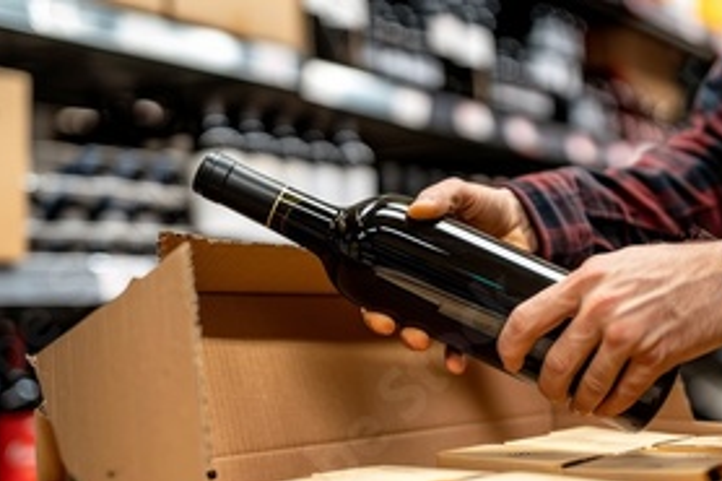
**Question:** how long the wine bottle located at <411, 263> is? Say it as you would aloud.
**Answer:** Thirty-two centimetres.

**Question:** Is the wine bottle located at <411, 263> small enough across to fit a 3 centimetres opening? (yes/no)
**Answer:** No.

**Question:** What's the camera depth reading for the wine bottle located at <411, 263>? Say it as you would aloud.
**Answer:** One hundred seven centimetres.

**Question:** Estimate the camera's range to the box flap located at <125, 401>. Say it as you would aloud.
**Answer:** Ninety-two centimetres.

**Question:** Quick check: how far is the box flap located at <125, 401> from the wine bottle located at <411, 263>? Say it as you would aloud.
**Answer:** Twenty-three centimetres.

